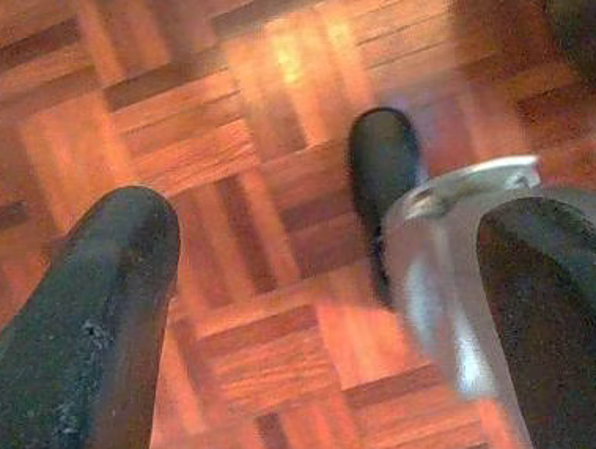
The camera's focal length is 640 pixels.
- Along the viewing direction, how far away is the surface at (252, 391)?
- 69.1cm
- Please determine how far apart the parquet floor at (246, 128) and the surface at (357, 96) are.
- 11.5cm
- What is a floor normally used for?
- Walking and standing on
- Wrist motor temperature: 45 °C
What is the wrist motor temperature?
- The wrist motor temperature is 45 °C.
- What's the camera depth reading for the surface at (453, 107)?
- 61.2cm
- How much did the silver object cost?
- Can't tell from the photo
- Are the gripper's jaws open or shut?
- The gripper's jaws are open.
- in the picture how much farther away the parquet floor at (246, 128) is than the surface at (43, 298)
- 55.9cm
